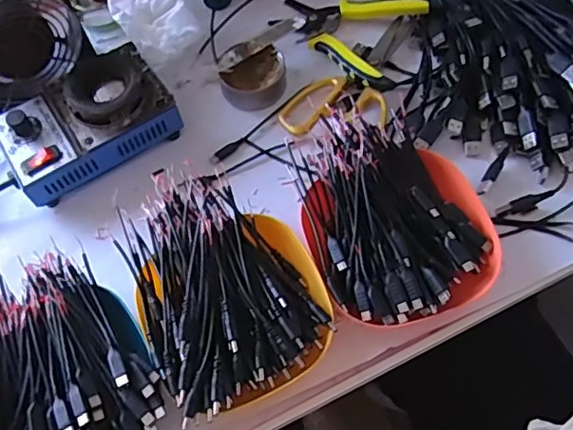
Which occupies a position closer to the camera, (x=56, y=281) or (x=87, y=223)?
(x=56, y=281)

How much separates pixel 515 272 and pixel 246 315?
215 millimetres

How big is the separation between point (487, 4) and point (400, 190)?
223mm

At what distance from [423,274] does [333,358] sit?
9.2 cm

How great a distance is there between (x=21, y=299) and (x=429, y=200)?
12.57 inches

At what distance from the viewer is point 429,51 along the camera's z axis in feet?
1.779

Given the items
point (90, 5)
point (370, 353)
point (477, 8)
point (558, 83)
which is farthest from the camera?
point (90, 5)

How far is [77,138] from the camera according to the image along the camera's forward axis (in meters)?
0.494

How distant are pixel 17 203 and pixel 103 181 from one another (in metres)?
0.077

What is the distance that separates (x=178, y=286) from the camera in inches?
16.71

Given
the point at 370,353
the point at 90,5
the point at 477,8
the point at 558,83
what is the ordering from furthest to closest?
the point at 90,5 → the point at 477,8 → the point at 558,83 → the point at 370,353

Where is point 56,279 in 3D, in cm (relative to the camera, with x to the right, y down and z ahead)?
(-17.5, 4.9, 43.4)

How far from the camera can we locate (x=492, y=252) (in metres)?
0.435

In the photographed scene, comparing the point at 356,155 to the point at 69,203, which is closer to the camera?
the point at 356,155

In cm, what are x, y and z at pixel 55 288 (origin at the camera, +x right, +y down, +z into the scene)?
(-17.4, 5.5, 43.1)

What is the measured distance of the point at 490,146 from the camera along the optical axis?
50.4cm

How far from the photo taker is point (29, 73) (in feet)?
1.777

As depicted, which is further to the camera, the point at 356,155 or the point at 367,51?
the point at 367,51

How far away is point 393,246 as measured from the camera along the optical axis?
16.80 inches

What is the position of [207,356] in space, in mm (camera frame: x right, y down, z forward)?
(-54, 98, 395)

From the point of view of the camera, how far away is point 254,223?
457 mm

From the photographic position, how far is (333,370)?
42.9cm

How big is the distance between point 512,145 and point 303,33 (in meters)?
0.226
